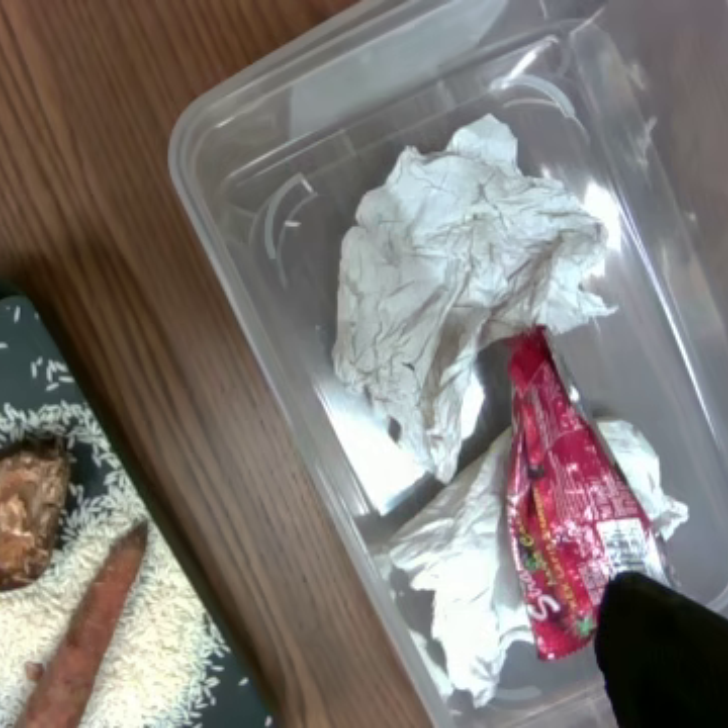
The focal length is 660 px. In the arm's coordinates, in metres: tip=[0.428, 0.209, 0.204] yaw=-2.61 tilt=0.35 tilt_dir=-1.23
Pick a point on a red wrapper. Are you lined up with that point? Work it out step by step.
Red wrapper: pixel (583, 538)
Going straight down, the gripper lands at: (254, 385)
Offset right in the picture ≈ 0.136 m
Offset up in the picture ≈ -0.057 m
Picture right, in the arm's axes = (cos(yaw), sin(yaw)) = (cos(-2.61), sin(-2.61)) = (-0.862, -0.507)
Picture up, in the arm's axes = (-sin(yaw), cos(yaw)) = (0.507, -0.862)
Move = offset right × picture right + offset up × picture up = 0.136 × (-0.862, -0.507) + (-0.057) × (0.507, -0.862) = (-0.146, -0.020) m
Target = tip + move = (0.428, 0.209) + (-0.146, -0.020) = (0.282, 0.189) m
Distance to move = √((-0.146)² + (-0.020)²) = 0.147 m
Lined up (within 0.02 m)? 0.147 ≥ 0.02, so no
